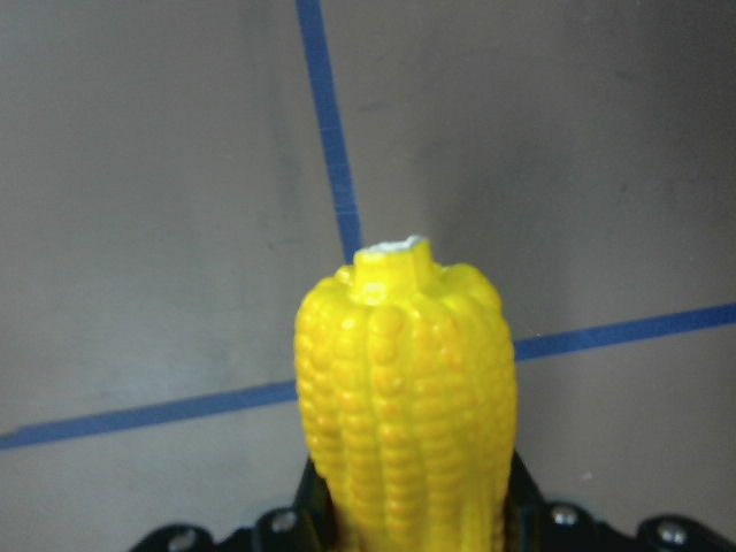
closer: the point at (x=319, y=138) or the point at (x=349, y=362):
The point at (x=349, y=362)
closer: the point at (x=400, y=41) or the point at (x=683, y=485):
The point at (x=400, y=41)
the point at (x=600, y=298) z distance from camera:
24.7 cm
